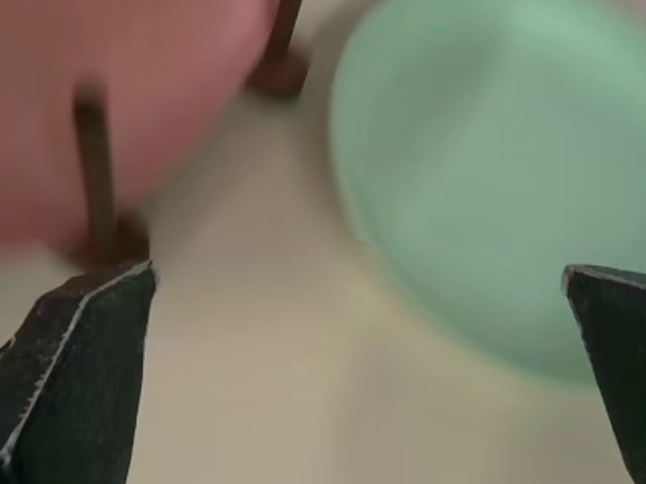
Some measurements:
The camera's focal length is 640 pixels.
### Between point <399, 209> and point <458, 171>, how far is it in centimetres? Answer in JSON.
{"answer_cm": 3}

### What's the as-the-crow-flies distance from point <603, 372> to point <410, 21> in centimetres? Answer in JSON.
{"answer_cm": 23}

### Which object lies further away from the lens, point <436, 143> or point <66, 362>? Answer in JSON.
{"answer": "point <436, 143>"}

